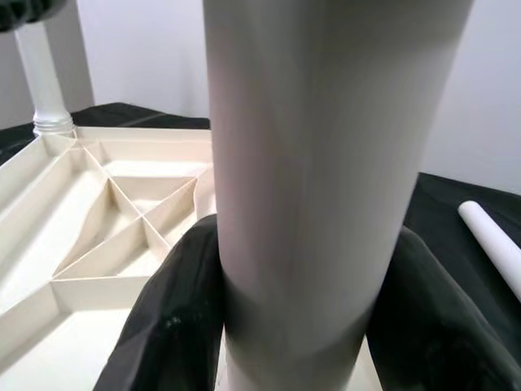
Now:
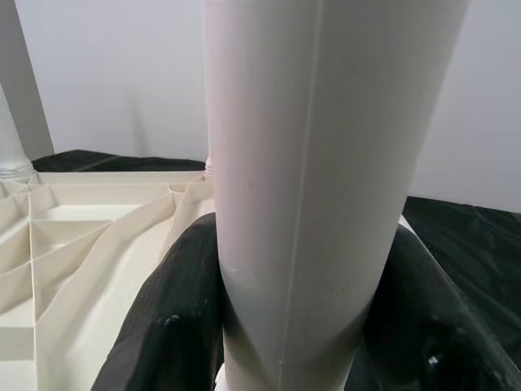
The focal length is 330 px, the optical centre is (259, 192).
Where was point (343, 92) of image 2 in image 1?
out of view
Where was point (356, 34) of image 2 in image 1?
out of view
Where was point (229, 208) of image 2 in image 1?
moved
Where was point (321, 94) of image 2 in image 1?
out of view
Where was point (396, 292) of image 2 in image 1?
on the gripper
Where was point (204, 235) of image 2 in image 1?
on the gripper
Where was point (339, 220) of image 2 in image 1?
out of view
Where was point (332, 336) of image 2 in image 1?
on the gripper
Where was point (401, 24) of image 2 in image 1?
out of view
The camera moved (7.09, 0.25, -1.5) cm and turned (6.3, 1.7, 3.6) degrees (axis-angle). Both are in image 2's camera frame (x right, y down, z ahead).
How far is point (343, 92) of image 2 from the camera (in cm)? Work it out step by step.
In image 1: out of view, so can't triangulate
Depth ≈ 5.0 cm
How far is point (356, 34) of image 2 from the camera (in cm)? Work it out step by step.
In image 1: out of view, so can't triangulate
Depth ≈ 4.7 cm
